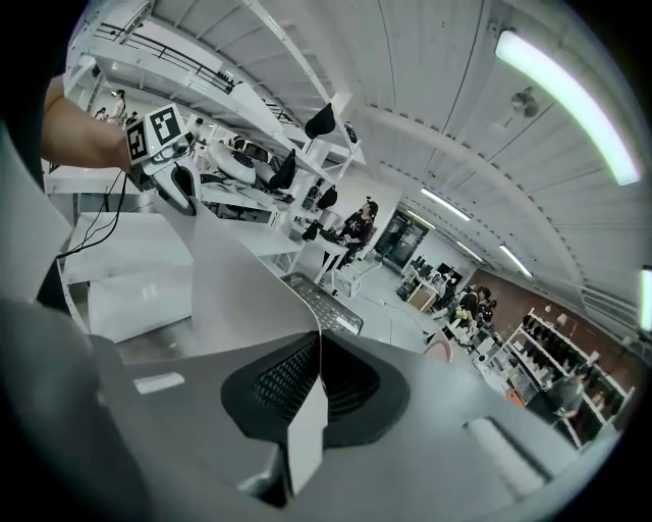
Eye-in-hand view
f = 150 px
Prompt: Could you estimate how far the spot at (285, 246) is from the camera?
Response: 162.3 centimeters.

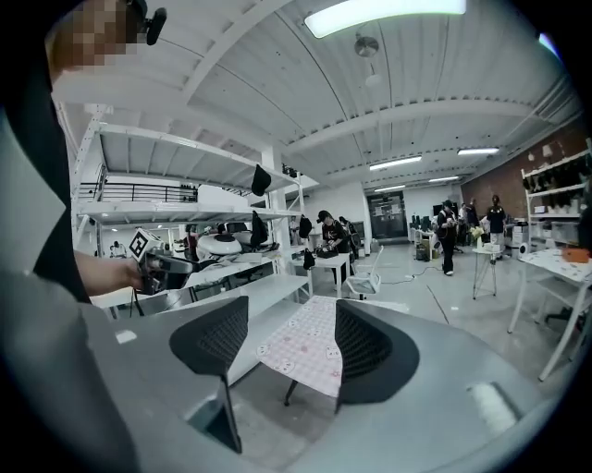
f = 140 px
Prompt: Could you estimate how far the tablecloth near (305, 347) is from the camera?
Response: 55.1 centimeters.

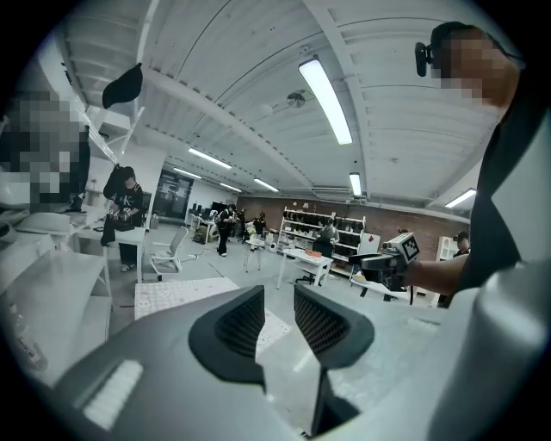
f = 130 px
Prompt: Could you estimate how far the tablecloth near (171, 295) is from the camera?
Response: 57.8 centimeters.

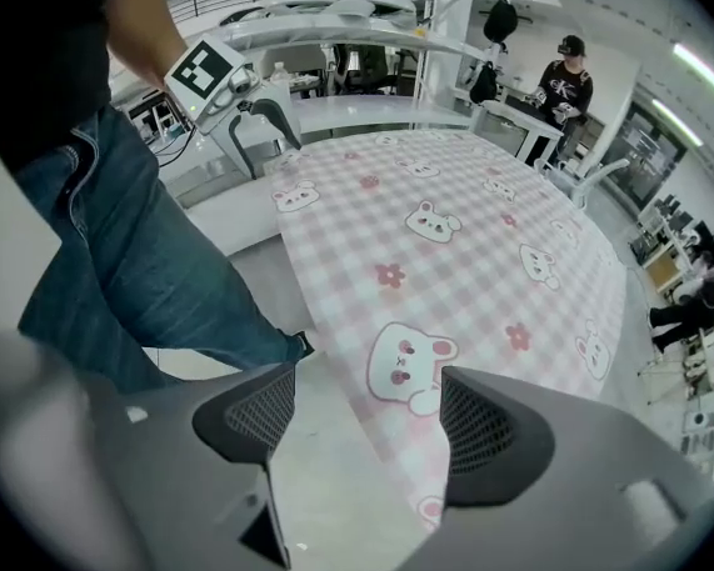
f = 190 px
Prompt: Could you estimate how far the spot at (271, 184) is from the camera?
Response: 30.2 centimeters.

